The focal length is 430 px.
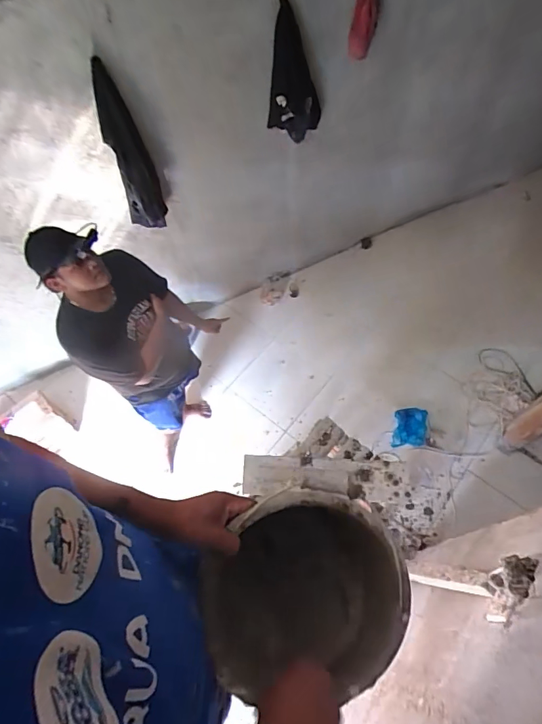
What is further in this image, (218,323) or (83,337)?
(218,323)

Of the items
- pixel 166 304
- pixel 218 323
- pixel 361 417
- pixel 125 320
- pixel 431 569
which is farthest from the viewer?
pixel 361 417

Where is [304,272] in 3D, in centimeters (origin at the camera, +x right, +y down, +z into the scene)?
(21.5, -56.7, 275.4)

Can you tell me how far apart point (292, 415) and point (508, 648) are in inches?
66.35

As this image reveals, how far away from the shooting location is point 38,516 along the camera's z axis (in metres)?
0.26

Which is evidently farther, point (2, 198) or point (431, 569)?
point (2, 198)

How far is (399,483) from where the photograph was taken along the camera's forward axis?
1.31m

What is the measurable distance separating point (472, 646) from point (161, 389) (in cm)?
132.5

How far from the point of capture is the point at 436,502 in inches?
86.99

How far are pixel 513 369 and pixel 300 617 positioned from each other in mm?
2239

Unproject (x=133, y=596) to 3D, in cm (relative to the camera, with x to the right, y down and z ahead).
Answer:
(-10.4, 17.7, 32.7)

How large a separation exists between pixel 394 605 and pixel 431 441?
190.2 centimetres

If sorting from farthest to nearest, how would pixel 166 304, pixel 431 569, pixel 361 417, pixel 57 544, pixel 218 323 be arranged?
pixel 361 417 > pixel 218 323 > pixel 166 304 > pixel 431 569 > pixel 57 544

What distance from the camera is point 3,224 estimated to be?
166.3 centimetres

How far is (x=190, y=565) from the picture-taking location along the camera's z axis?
58.5 centimetres

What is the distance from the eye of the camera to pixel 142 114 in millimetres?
1630

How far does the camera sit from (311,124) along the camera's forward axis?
1907 mm

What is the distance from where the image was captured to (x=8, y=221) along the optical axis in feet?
5.44

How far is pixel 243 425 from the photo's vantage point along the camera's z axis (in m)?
2.41

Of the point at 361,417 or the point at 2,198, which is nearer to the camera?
the point at 2,198

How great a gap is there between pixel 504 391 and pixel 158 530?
2.40 metres

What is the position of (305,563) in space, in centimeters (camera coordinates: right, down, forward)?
(5.3, 31.0, 66.5)

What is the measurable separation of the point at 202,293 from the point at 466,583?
1.92 metres
